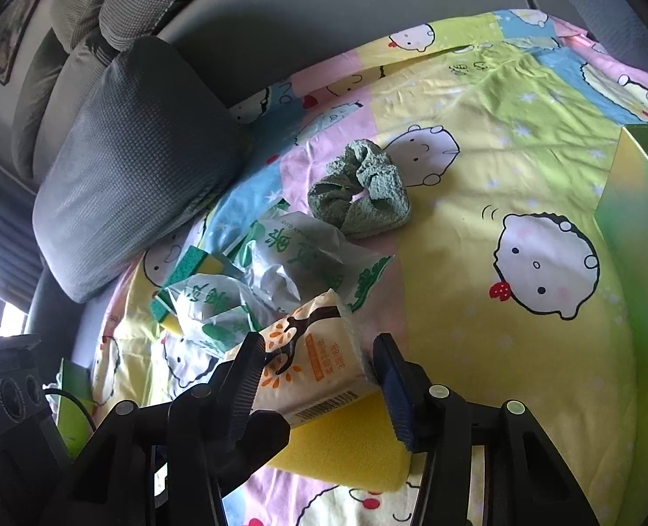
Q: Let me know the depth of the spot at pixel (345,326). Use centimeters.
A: 11.2 centimeters
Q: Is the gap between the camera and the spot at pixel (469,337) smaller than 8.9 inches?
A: yes
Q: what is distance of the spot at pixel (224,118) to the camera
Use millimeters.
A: 349 millimeters
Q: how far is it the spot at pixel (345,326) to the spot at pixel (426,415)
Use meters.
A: 0.053 meters
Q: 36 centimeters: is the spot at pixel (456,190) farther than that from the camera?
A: no
